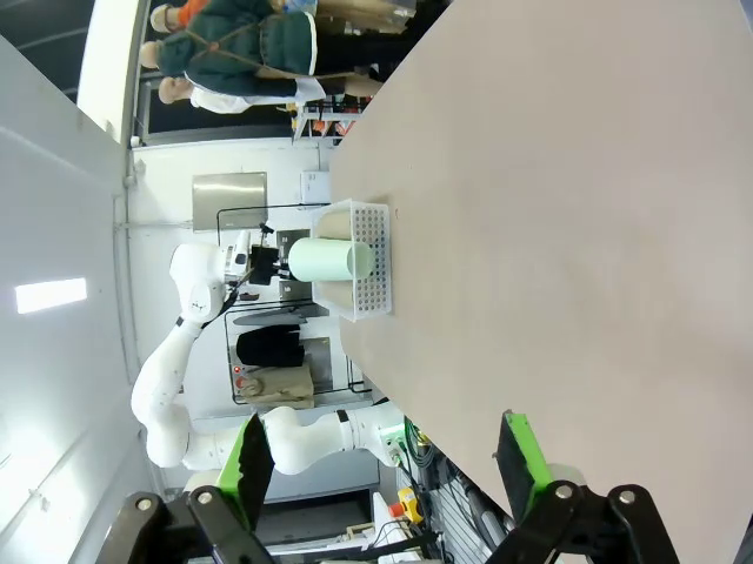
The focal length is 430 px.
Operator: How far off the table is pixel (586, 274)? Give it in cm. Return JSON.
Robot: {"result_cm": 0.0}
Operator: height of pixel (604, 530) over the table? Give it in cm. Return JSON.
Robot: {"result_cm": 16.6}
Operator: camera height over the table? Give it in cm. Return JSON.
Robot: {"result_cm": 23.8}
